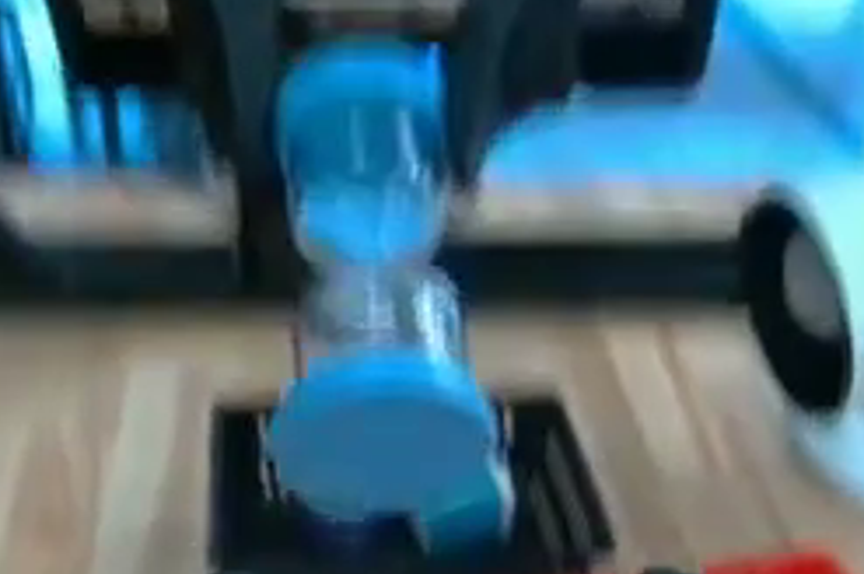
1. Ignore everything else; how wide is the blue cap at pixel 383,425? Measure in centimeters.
4.3 centimeters.
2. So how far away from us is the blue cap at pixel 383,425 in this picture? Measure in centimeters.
20.8 centimeters.
